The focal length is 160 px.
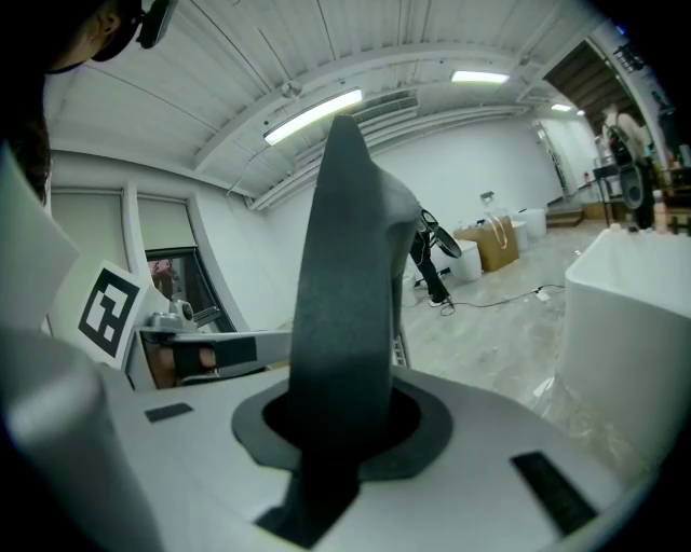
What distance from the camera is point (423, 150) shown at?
225.8cm

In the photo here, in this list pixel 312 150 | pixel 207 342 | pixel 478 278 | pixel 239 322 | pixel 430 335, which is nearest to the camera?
pixel 207 342

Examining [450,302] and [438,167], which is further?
[438,167]

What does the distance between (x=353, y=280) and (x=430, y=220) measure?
210.8cm

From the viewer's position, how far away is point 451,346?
111.8cm

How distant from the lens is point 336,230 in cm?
6.3

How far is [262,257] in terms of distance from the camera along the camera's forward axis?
237.7 centimetres

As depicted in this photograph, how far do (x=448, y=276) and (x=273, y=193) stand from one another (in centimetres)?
317.6

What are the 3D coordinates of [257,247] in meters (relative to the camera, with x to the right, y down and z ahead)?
(-1.393, -0.484, 2.341)

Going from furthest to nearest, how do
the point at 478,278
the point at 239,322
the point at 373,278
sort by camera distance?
1. the point at 478,278
2. the point at 239,322
3. the point at 373,278

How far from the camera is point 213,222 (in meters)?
1.63

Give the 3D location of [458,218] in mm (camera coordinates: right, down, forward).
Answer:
(1917, -1034, 2393)

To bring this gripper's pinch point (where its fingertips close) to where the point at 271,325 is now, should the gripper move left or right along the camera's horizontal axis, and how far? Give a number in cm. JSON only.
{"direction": "left", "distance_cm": 97.4}

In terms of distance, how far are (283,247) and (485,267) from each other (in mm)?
3350

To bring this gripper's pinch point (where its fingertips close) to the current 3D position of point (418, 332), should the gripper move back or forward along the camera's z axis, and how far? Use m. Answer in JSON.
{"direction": "forward", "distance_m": 1.416}

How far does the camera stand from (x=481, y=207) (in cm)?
227.6

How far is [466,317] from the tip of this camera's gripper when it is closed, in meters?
1.71

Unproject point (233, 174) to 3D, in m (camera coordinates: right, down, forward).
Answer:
(-1.667, -1.543, 1.882)

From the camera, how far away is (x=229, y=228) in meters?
1.88

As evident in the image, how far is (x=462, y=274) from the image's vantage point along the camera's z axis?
2.00 meters

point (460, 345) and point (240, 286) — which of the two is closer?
point (460, 345)

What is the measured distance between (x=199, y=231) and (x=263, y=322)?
1.37 metres

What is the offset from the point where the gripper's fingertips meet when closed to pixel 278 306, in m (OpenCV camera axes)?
(-0.992, 0.361, 2.145)

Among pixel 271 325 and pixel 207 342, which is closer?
pixel 207 342

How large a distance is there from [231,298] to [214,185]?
169.2 centimetres

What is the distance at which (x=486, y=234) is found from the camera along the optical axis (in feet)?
5.62

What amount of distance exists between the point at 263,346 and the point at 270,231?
3.22m
